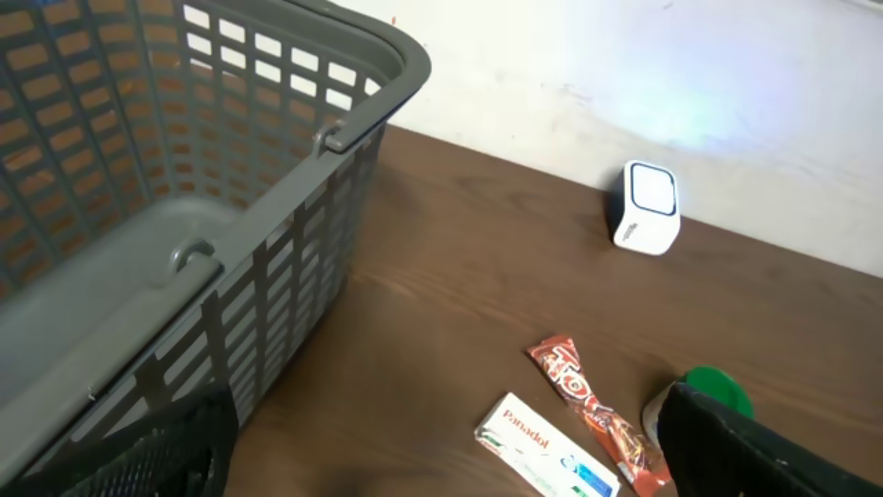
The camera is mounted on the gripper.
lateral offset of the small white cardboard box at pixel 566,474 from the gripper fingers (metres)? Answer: Right by 0.107 meters
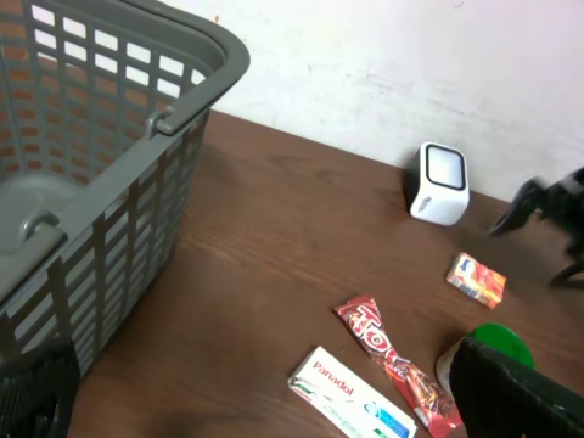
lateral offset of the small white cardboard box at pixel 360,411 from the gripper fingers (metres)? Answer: Right by 0.099 meters
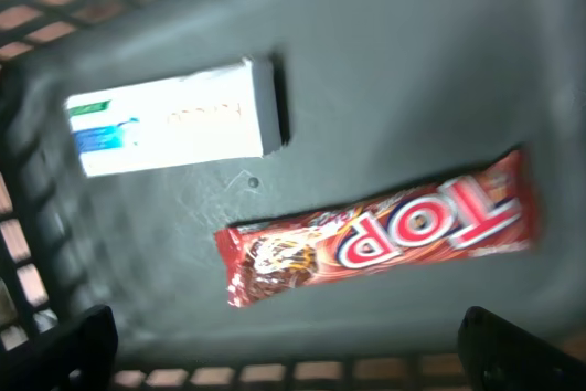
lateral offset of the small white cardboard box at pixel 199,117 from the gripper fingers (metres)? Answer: Left by 0.045 meters
